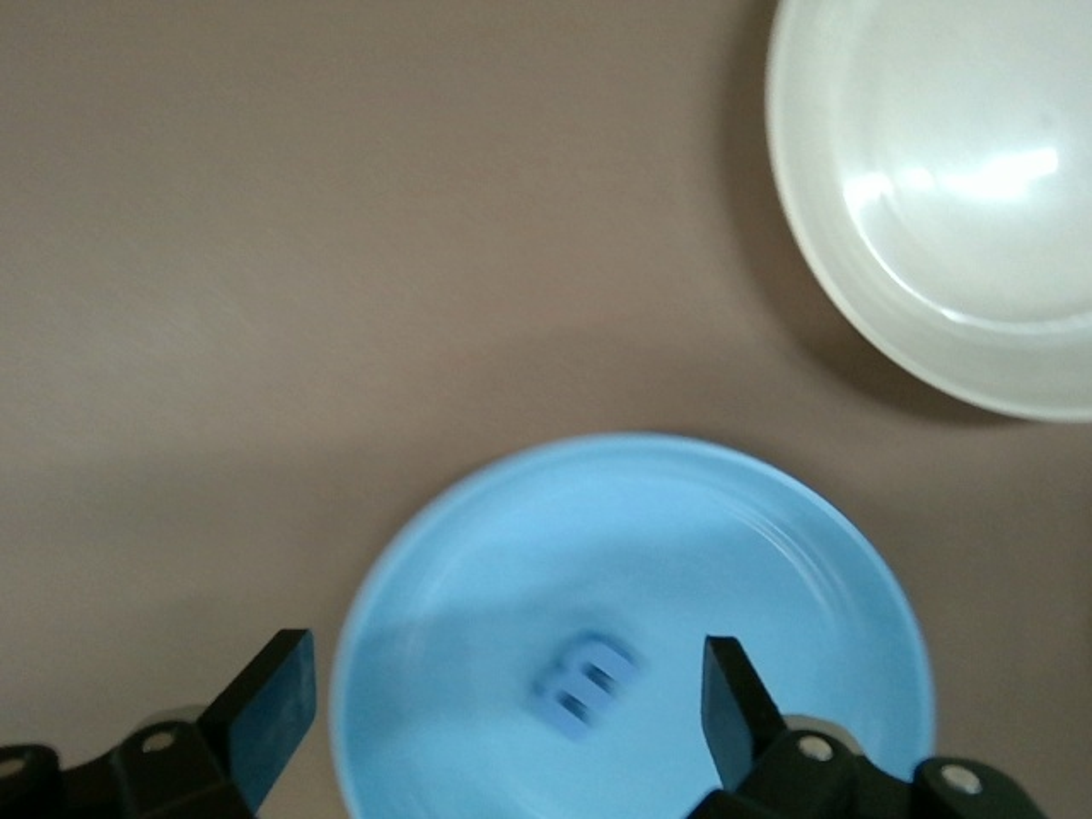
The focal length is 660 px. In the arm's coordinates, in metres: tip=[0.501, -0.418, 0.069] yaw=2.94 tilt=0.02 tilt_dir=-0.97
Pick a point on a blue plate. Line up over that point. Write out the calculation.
Blue plate: at (586, 562)
Going straight down, the gripper lands at: (524, 579)
Offset right in the picture: about 0.021 m
Offset up in the picture: about 0.005 m
Picture right, in the arm's axes = (cos(yaw), sin(yaw)) = (cos(2.94), sin(2.94)) = (-0.980, 0.200)
Picture up, in the arm's axes = (-sin(yaw), cos(yaw)) = (-0.200, -0.980)
Move = offset right * picture right + offset up * picture up = 0.021 * (-0.980, 0.200) + 0.005 * (-0.200, -0.980) = (-0.022, -0.001) m
Target = tip + move = (0.501, -0.418) + (-0.022, -0.001) = (0.479, -0.419) m
Distance to move = sqrt((-0.022)^2 + (-0.001)^2) = 0.022 m
Lined up before moving (within 0.02 m)? 0.022 >= 0.02, so no
